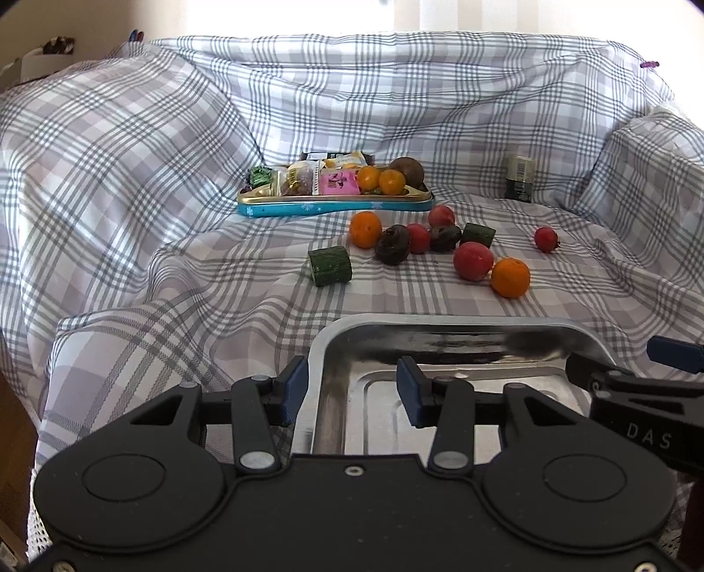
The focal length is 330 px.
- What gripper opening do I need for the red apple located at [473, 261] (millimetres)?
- About 42 millimetres across.
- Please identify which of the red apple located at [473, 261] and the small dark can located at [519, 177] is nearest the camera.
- Looks like the red apple.
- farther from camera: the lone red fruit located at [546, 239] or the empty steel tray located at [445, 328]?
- The lone red fruit is further.
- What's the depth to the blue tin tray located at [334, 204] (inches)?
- I'd estimate 17.9 inches.
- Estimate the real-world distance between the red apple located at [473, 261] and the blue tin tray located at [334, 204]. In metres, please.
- That's roughly 0.226 metres.
